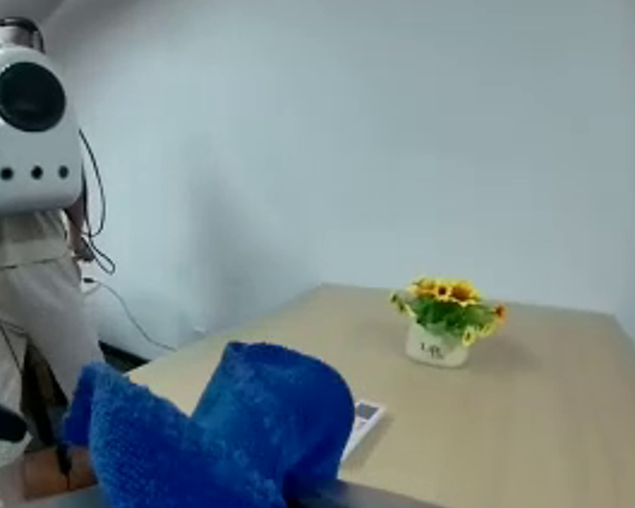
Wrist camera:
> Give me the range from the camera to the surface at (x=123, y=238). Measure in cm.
197.4
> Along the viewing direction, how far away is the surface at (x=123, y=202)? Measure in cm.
191.7
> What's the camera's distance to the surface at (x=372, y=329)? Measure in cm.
92.1
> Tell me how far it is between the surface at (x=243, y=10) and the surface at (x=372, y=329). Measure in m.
1.358
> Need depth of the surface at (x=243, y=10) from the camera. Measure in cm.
137.6
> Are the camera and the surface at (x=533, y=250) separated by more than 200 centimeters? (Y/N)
N.
